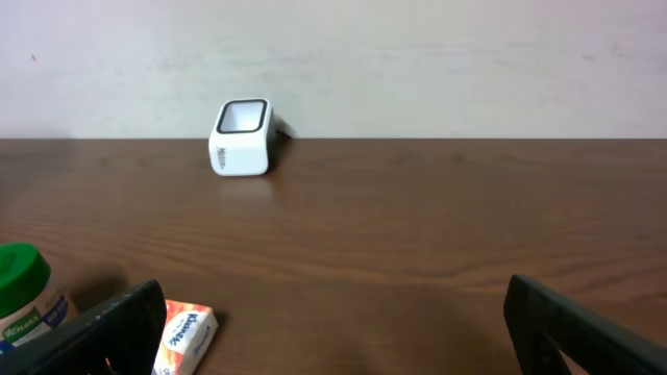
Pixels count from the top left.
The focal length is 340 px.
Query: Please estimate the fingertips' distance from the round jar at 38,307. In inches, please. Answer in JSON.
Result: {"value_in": 10.5}
